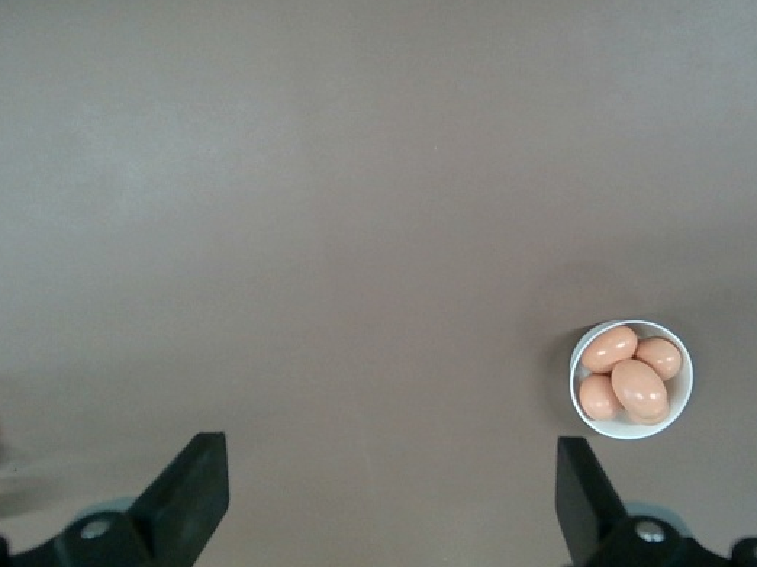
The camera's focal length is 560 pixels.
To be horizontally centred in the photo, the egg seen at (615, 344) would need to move left.
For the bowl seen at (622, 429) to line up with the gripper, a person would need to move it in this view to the left.
